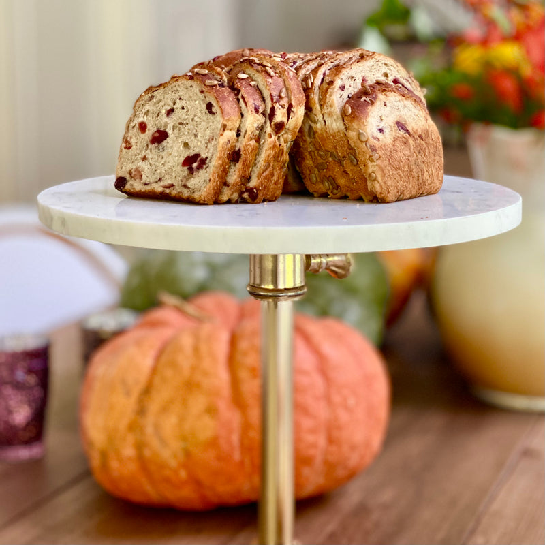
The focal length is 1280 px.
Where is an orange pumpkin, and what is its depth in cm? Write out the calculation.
Location: (213, 406)
Endpoints: (80, 414), (387, 395)
Span in the image = √((387 − 80)² + (414 − 395)²) = 308 px
Physical span ≈ 25.2 cm
Distance = focal length × physical span ÷ span in the image = 1280 × 25.2 ÷ 308 = 104.7 cm
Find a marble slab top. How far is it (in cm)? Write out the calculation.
Location: (283, 220)
Endpoints: (41, 220), (518, 220)
Span in the image = 518 − 41 = 477 px
Physical span ≈ 28.1 cm
Distance = focal length × physical span ÷ span in the image = 1280 × 28.1 ÷ 477 = 75.4 cm
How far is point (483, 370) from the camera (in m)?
1.26
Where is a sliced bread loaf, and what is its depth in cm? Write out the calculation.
Location: (246, 127)
Endpoints: (238, 50), (239, 199)
Span in the image = √((239 − 238)² + (199 − 50)²) = 149 px
Physical span ≈ 9.5 cm
Distance = focal length × physical span ÷ span in the image = 1280 × 9.5 ÷ 149 = 81.6 cm
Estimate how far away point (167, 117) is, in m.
0.83
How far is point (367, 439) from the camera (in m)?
1.07
